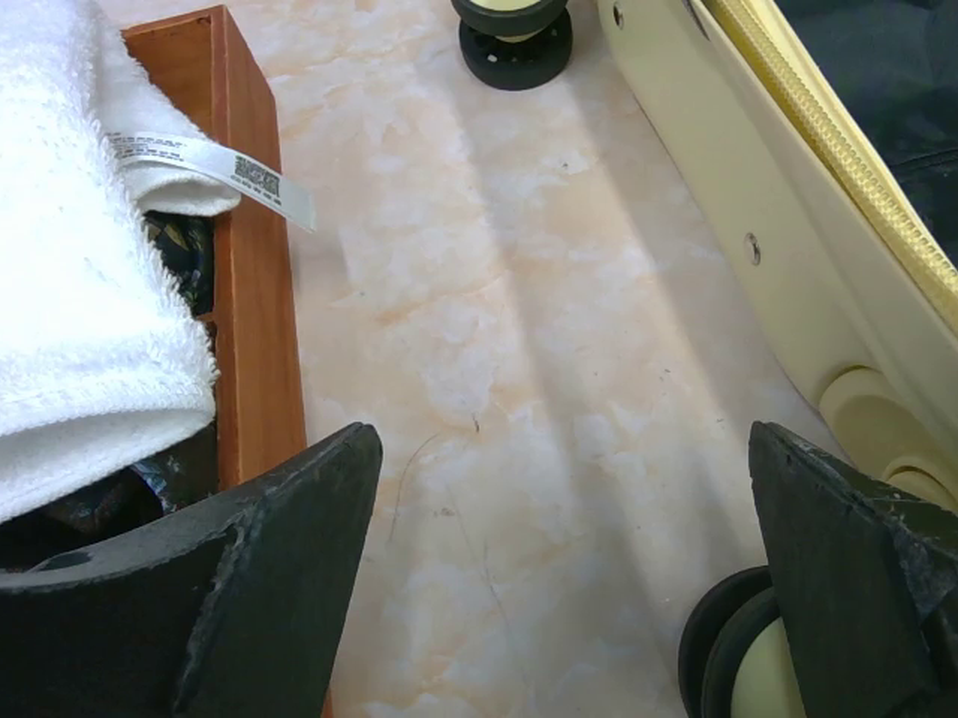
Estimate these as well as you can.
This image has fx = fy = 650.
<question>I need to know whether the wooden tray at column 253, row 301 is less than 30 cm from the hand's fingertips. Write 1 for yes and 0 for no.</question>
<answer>1</answer>
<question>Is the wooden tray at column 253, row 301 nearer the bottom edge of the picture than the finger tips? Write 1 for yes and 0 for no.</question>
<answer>0.</answer>
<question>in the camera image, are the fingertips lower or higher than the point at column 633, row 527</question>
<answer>In the camera image, the fingertips appear higher than the point at column 633, row 527.</answer>
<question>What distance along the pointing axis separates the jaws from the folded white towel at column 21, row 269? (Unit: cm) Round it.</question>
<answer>2 cm or so.</answer>
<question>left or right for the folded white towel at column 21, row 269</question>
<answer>Left, as far as I can tell.</answer>
